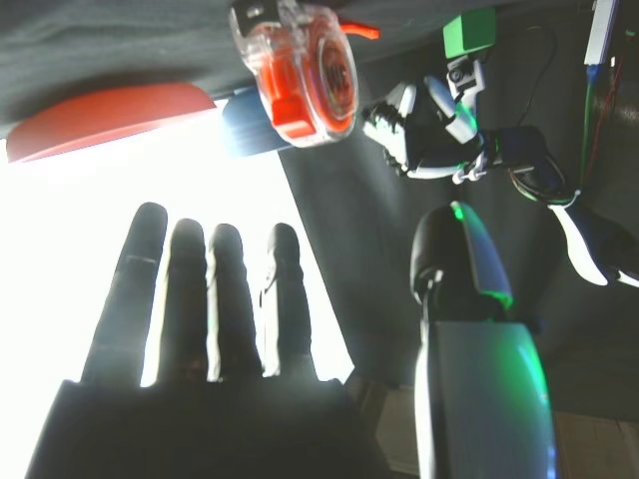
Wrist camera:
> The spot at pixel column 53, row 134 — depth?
15.0cm.
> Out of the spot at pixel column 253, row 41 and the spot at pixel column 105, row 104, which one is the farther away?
The spot at pixel column 105, row 104.
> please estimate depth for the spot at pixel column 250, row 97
28.5cm.
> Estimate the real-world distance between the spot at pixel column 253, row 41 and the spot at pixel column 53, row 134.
11.0cm.
